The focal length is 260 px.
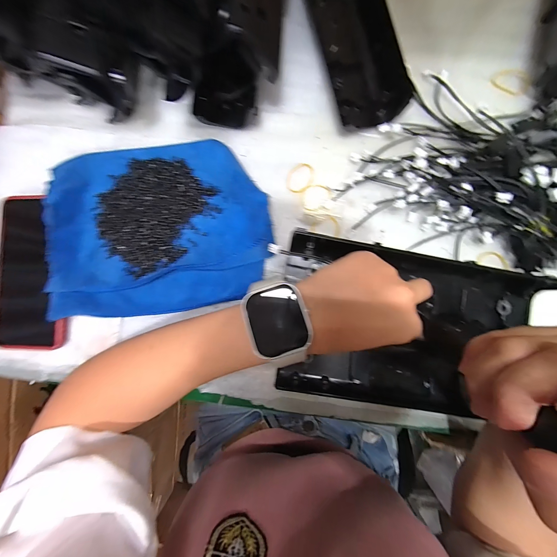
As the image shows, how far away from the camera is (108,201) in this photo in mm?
277

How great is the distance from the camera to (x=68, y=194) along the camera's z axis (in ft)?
0.90

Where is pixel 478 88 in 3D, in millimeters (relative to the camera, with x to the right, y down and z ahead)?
(206, -196, 266)

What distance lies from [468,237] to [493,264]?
0.04m

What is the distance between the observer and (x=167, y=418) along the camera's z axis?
729 millimetres

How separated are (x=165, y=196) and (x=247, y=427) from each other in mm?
346

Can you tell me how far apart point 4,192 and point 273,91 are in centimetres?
33.2

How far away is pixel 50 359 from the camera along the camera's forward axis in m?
0.29

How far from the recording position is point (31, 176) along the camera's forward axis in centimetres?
32.2

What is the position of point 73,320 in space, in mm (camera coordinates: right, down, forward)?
(-225, 46, 283)

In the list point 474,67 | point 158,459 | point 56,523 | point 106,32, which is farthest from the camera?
point 158,459

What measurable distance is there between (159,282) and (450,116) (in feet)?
1.17

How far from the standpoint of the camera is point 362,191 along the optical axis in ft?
0.90

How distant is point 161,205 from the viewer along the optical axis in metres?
0.27

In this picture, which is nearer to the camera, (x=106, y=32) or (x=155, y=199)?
(x=106, y=32)

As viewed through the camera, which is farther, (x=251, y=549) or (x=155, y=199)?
(x=155, y=199)

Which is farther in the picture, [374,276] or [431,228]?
[431,228]

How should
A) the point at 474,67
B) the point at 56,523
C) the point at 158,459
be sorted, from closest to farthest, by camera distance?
the point at 56,523 → the point at 474,67 → the point at 158,459

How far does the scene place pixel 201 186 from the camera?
0.905 feet

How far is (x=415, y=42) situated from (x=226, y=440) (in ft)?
1.86

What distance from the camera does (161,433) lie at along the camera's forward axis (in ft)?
2.26

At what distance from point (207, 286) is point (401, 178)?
0.23 meters

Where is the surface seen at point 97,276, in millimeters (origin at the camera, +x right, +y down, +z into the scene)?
(-194, -2, 275)
